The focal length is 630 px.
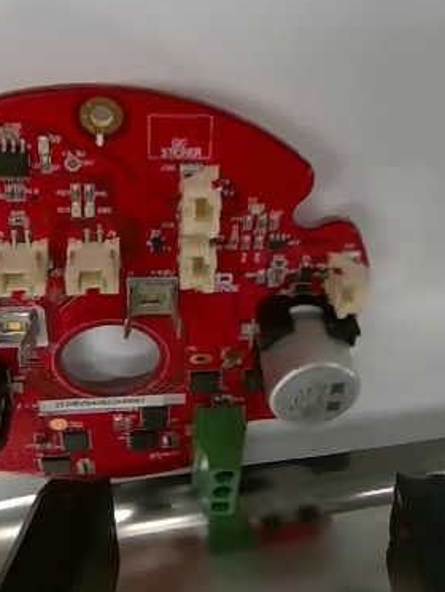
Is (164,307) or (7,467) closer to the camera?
(164,307)

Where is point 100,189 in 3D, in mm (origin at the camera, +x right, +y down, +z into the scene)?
(-18, -16, 95)

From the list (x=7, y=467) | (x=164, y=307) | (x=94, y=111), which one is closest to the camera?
(x=94, y=111)

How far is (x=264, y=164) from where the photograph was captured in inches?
3.74

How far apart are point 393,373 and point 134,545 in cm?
6.7

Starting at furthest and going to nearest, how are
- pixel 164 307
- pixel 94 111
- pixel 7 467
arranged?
pixel 7 467 → pixel 164 307 → pixel 94 111

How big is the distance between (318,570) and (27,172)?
3.94 inches

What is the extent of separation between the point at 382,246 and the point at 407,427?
0.05 metres

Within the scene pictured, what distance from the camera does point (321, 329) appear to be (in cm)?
10.8

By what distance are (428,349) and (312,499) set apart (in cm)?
4.2

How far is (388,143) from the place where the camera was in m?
0.11

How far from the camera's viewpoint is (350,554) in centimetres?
13.9

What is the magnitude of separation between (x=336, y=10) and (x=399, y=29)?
0.01m

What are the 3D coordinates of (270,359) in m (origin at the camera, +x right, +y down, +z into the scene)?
(0.008, 0.010, 0.108)

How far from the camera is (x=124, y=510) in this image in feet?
0.47

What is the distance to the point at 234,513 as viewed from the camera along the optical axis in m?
0.14

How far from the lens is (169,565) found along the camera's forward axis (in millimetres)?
140

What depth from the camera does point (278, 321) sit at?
10.9cm

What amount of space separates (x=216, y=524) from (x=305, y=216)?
2.85 inches

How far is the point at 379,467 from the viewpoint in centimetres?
14.7

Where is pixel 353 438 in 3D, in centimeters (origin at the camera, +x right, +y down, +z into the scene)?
(3.0, 3.2, 14.6)

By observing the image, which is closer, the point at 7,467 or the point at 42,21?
the point at 42,21

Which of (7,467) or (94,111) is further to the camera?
(7,467)
